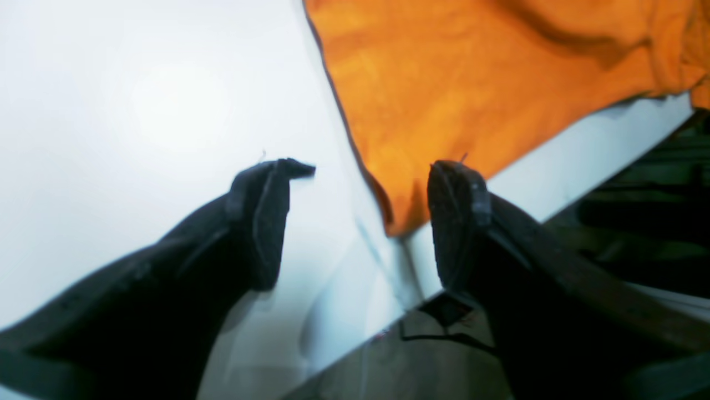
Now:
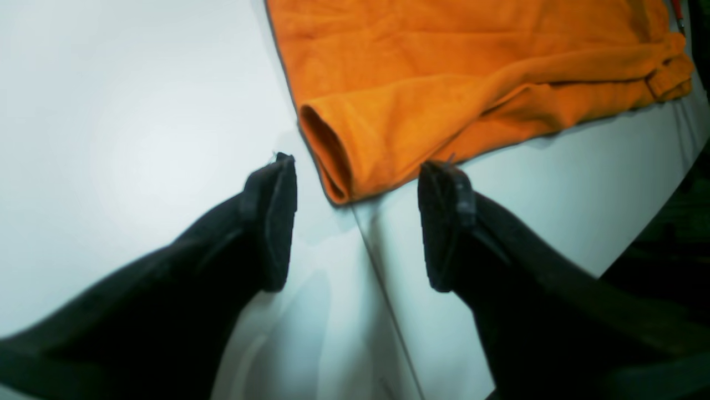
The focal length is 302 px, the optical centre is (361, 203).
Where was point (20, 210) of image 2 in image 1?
out of view
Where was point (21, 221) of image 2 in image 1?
out of view
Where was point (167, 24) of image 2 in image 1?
out of view
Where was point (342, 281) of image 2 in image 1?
[304, 85]
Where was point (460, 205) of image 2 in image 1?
on the gripper
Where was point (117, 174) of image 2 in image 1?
out of view
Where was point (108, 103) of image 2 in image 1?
out of view
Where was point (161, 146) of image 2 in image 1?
out of view
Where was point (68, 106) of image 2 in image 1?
out of view
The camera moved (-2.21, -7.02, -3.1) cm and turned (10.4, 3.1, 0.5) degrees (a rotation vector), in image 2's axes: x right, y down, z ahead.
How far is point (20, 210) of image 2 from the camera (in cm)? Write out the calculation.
In image 1: out of view, so can't triangulate
Estimated depth ≈ 11.3 cm
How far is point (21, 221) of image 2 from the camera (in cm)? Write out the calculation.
In image 1: out of view, so can't triangulate
Estimated depth ≈ 11.3 cm
